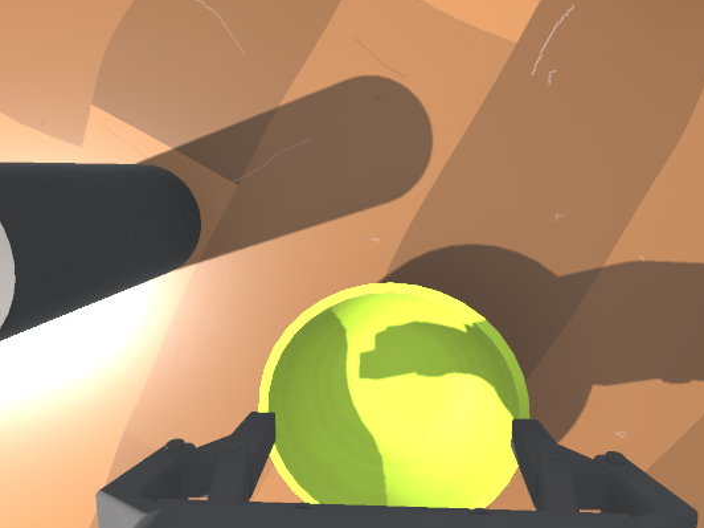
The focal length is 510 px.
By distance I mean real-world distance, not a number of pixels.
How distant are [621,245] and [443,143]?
6.8 centimetres

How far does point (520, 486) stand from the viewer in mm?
187

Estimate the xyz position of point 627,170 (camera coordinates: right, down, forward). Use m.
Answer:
(0.090, -0.031, 0.162)

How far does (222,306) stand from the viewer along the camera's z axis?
190mm

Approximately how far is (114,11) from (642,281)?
0.656 feet

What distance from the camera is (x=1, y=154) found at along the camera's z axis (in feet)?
0.628

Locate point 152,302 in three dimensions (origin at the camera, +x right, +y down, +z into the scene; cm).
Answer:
(-7.3, 1.4, 19.4)

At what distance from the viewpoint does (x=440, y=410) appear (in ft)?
0.597

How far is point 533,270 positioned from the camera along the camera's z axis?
0.172 meters

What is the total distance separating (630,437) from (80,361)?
0.205 metres

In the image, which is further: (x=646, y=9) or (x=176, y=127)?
(x=176, y=127)

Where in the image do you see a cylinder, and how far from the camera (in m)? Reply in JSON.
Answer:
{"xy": [60, 240], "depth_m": 0.116}

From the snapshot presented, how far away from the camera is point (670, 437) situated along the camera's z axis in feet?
0.578

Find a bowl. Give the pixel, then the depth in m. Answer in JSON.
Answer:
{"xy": [393, 401], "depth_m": 0.184}

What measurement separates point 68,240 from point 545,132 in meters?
0.140

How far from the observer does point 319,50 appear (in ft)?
0.555

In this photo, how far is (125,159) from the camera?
0.185 metres
